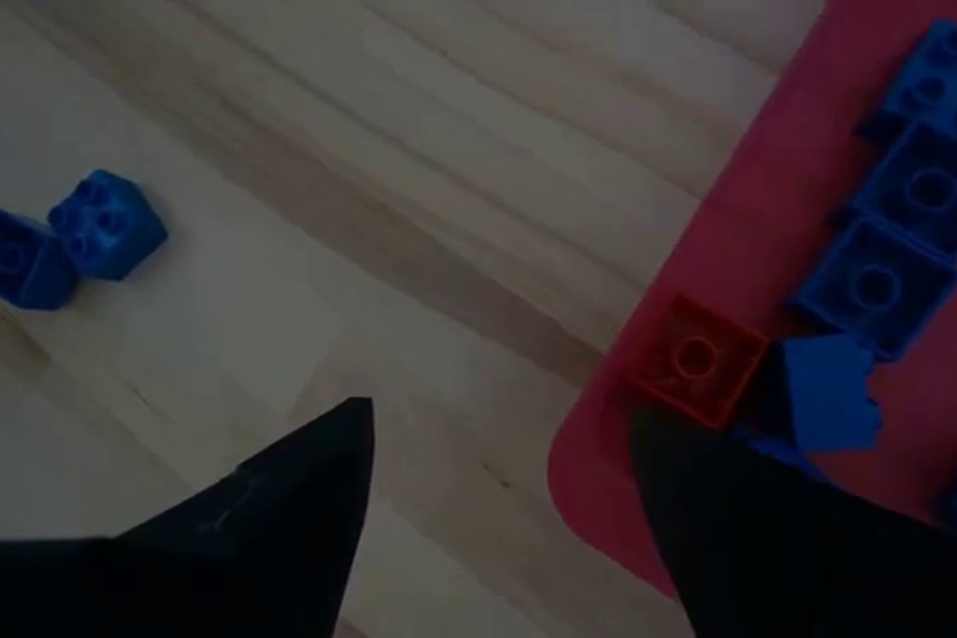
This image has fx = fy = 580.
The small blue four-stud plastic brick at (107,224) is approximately 37 millimeters in width.
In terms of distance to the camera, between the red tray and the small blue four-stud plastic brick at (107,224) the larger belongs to the small blue four-stud plastic brick.
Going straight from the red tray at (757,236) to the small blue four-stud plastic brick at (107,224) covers 245 millimeters.
